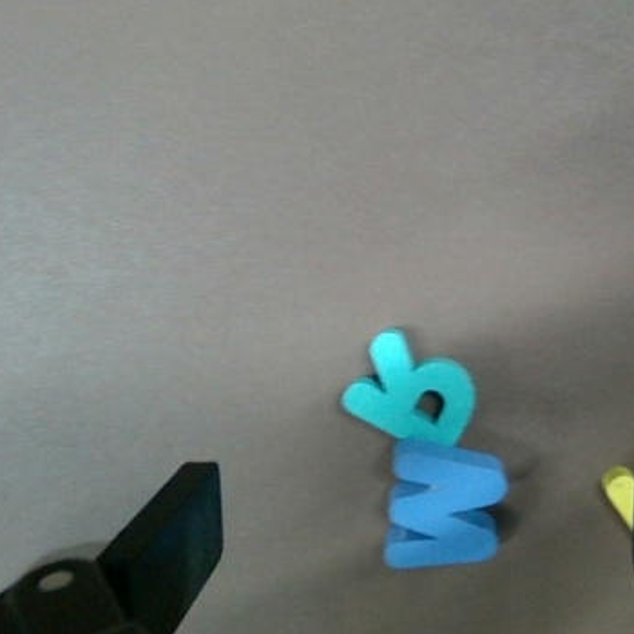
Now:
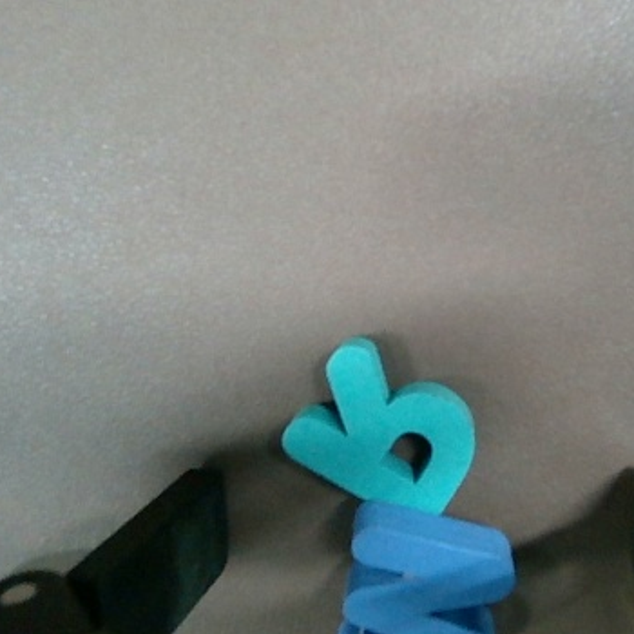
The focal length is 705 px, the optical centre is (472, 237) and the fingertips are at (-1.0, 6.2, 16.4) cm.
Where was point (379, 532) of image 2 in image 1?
[412, 456]
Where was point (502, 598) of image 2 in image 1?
[499, 501]
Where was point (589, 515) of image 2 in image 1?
[560, 442]
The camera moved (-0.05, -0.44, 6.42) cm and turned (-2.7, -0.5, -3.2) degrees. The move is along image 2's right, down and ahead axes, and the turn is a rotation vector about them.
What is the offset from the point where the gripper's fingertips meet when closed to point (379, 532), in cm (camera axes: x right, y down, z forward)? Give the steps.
Same point in image 1: (412, 456)
Lens distortion: small
With the camera's turn undone = (412, 456) rotated by (2.7, 0.5, 3.2) degrees = (408, 416)
Parallax in y = 416 - 532 = -116 px
Pixels from centre = 416 - 237 = 179 px
Depth = (focal length × move down - pixels from centre × move ahead) / parallax = (705 × (-0.44) - 179 × 6.42) / (-116) = (-310.2 - 1149.18) / (-116) = -1459.38 / (-116) = 12.6 cm
Right of the camera = (x - centre x) × depth / focal length = (379 - 472) × 12.6 / 705 = -1.7 cm
Down from the camera = (y - centre y) × depth / focal length = (532 - 237) × 12.6 / 705 = 5.3 cm
Offset = (right, down, depth) - fingertips = (-1.7, 5.3, 12.6) - (-1.0, 6.2, 16.4) = (-0.7, -0.9, -3.8) cm
Between the fingers? maybe
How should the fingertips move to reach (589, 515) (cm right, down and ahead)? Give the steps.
Same point in image 1: (560, 442)
Lens distortion: small
With the camera's turn undone = (560, 442) rotated by (2.7, 0.5, 3.2) degrees = (555, 411)
Parallax in y = 411 - 515 = -104 px
Pixels from centre = 411 - 237 = 174 px
Depth = (focal length × move down - pixels from centre × move ahead) / parallax = (705 × (-0.44) - 174 × 6.42) / (-104) = (-310.2 - 1117.08) / (-104) = -1427.28 / (-104) = 13.7 cm
Right of the camera = (x - centre x) × depth / focal length = (589 - 472) × 13.7 / 705 = 2.3 cm
Down from the camera = (y - centre y) × depth / focal length = (515 - 237) × 13.7 / 705 = 5.4 cm
Offset = (right, down, depth) - fingertips = (2.3, 5.4, 13.7) - (-1.0, 6.2, 16.4) = (3.3, -0.8, -2.7) cm
Between the fingers? maybe
